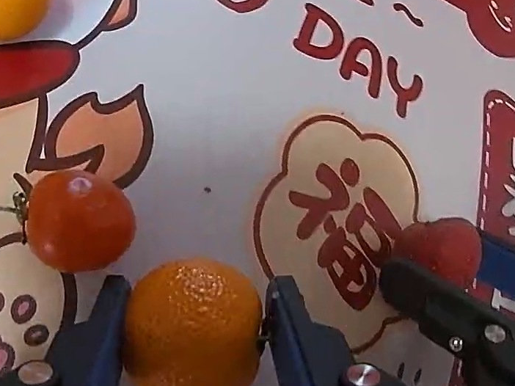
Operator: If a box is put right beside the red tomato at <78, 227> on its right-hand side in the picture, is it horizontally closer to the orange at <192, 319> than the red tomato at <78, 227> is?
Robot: Yes
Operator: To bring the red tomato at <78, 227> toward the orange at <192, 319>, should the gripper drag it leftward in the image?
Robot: No
